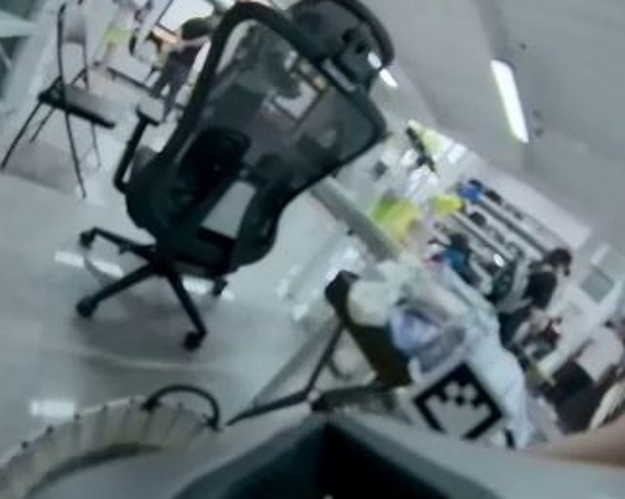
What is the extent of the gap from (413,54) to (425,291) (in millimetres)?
4027

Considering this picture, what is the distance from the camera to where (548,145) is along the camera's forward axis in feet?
9.339

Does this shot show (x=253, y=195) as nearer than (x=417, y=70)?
Yes

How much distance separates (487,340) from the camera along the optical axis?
362 mm

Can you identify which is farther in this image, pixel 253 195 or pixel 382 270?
pixel 253 195

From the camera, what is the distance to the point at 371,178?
0.950 metres

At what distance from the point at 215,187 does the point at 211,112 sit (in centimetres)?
18.4

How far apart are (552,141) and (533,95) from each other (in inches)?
27.82

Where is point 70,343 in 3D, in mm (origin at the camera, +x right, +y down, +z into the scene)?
(-699, 259, 674)

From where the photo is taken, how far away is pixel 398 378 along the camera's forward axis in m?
0.430

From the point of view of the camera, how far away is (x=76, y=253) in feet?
3.084

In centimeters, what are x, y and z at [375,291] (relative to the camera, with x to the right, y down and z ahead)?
(11.7, 7.9, 52.9)

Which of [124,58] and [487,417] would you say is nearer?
[487,417]

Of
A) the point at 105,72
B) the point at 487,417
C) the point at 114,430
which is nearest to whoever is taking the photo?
the point at 487,417

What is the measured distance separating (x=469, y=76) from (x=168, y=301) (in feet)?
12.309

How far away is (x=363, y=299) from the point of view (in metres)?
0.510

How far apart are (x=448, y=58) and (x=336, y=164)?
10.674 ft

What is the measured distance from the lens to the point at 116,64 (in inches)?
138.28

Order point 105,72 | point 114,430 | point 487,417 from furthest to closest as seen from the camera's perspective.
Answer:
point 105,72
point 114,430
point 487,417

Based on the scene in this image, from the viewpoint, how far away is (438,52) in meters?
2.937

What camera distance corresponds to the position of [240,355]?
1.085 m

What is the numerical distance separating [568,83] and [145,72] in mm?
5332

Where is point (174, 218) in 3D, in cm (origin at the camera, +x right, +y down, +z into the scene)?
(-36.9, -8.6, 74.1)
